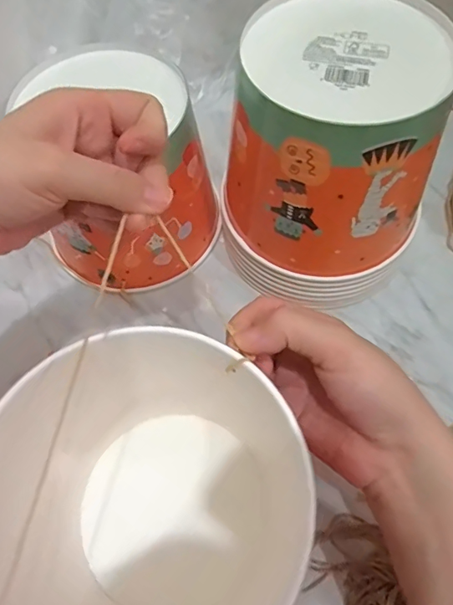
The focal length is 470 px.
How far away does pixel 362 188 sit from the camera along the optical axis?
283mm

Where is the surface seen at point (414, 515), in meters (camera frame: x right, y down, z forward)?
(0.093, 0.105, 0.231)

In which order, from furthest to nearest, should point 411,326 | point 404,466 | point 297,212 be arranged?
point 411,326
point 297,212
point 404,466

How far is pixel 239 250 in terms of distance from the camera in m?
0.392

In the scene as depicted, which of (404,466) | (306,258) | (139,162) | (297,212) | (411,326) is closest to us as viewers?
(404,466)

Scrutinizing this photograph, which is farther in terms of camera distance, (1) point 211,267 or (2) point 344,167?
(1) point 211,267

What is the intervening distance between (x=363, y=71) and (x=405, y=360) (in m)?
0.217

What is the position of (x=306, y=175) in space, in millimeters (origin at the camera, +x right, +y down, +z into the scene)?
(48, -76, 281)

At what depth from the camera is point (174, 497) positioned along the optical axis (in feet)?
1.084

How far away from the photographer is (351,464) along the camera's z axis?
249 mm

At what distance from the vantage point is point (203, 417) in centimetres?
34.8

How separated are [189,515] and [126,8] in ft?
1.476

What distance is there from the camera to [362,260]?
0.346 meters

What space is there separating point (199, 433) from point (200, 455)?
0.016m

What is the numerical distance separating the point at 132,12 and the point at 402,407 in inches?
16.83

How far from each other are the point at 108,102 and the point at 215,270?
0.204m

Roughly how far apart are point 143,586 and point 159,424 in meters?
0.104

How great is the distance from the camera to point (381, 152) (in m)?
0.263

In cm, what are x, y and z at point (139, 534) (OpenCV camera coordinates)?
(-6.0, 15.9, 32.2)

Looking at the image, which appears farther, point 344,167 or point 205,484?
point 205,484

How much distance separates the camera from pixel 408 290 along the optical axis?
1.319 ft

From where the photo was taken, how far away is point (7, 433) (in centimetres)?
24.4

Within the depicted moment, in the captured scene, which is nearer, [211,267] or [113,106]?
[113,106]
